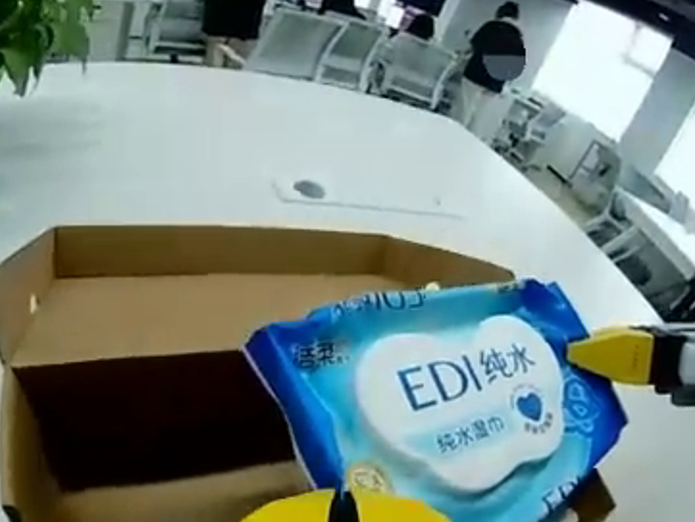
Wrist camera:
- Measure the straight-line distance from the spot at pixel (617, 218) to the open cardboard shoe box near (129, 428). In cm, please. Return JSON.
- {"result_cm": 254.6}
- Measure the straight-line distance from the spot at pixel (565, 222) to the spot at pixel (574, 345). In cm, please. Return JSON.
- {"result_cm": 76.3}
- Measure the straight-line distance from the spot at pixel (430, 2) to the spot at pixel (0, 286). In cm, please. Return JSON.
- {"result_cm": 417.4}
- Measure the straight-line distance from the spot at pixel (270, 470) to the spot at pixel (457, 432). In cm, please. Return JSON.
- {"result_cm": 13.4}
